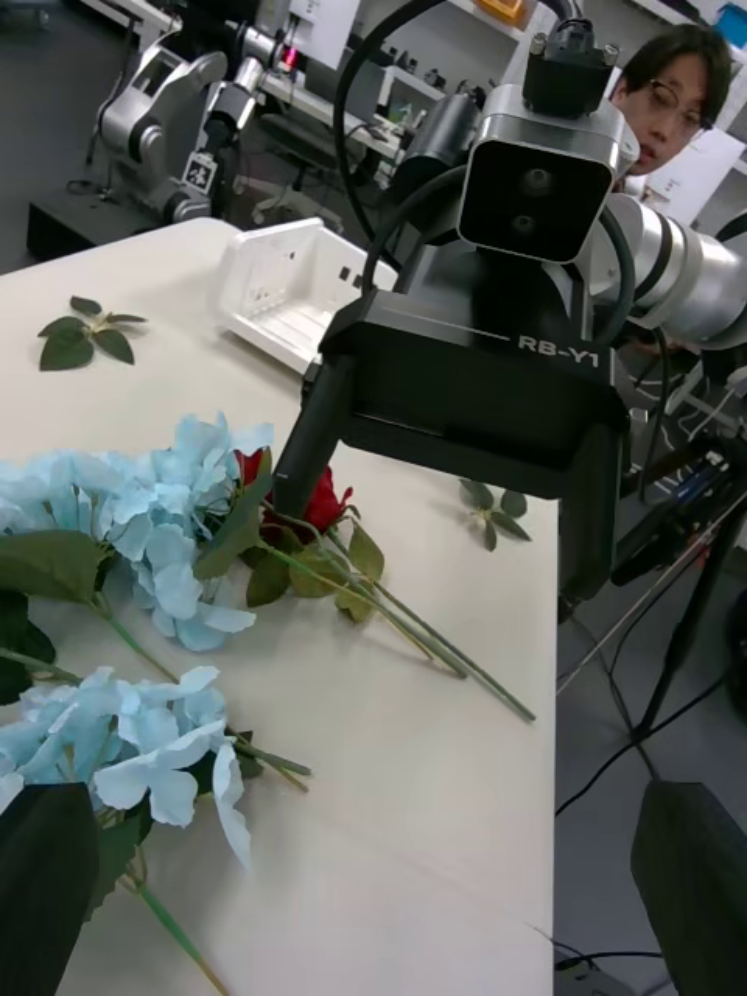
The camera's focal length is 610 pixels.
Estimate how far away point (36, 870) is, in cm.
8.5
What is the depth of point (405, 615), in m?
0.564
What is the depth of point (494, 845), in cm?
43.3
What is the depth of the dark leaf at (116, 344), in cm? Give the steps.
Real span ≈ 4.8 cm
Endpoints: (100, 332), (133, 357)
Apparent span = √((133 − 100)² + (357 − 332)²) = 41 px
Depth = focal length × real span / apparent span = 610 × 4.8 / 41 = 71.4 cm
